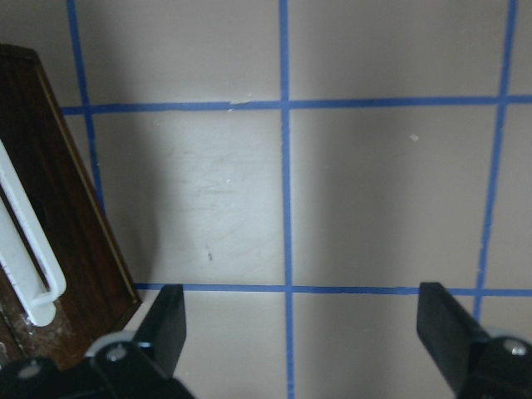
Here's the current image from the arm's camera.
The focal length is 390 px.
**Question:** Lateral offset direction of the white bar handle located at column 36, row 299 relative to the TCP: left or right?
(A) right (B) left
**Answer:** (B) left

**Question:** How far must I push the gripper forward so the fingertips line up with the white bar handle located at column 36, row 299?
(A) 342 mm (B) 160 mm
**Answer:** (B) 160 mm

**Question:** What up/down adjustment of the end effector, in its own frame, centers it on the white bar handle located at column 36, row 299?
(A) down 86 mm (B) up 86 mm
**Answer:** (A) down 86 mm

